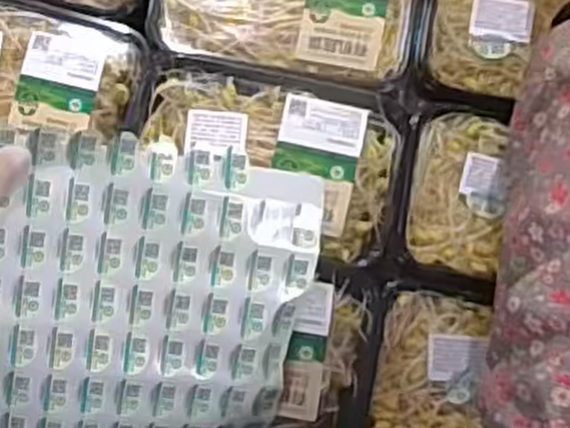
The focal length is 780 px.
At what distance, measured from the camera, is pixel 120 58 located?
0.555m

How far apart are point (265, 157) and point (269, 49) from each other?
0.083 m

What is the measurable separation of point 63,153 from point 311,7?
247mm

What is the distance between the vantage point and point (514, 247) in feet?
1.568

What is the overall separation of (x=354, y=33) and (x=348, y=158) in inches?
3.50

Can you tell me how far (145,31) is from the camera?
0.562m

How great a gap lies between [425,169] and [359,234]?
2.46 inches

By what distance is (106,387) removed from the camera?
0.424 meters

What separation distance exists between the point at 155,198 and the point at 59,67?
0.181m

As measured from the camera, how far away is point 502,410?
1.284 feet

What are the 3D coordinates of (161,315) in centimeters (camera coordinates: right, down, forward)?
(-7.0, 5.6, 42.9)

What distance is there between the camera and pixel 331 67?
575 millimetres

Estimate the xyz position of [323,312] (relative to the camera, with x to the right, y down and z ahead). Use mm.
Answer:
(20, 65, 527)

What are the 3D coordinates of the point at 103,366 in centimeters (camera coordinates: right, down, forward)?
(-10.1, 8.5, 42.1)

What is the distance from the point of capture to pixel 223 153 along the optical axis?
0.431m

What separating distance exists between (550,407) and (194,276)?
0.180 metres

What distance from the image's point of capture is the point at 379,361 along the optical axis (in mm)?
544

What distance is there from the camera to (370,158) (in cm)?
56.4
